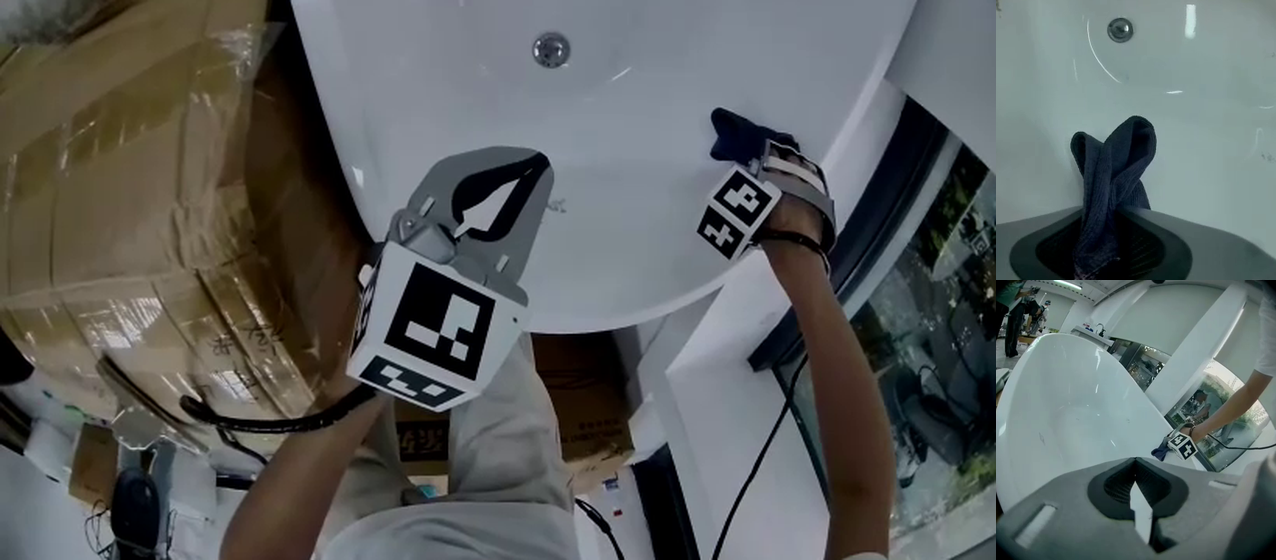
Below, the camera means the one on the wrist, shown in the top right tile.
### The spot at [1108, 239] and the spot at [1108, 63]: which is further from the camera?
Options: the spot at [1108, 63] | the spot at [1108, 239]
the spot at [1108, 63]

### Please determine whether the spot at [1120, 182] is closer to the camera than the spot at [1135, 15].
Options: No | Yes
Yes

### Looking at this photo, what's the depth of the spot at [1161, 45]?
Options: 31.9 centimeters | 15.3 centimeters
31.9 centimeters

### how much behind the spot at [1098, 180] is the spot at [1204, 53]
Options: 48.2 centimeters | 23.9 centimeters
23.9 centimeters

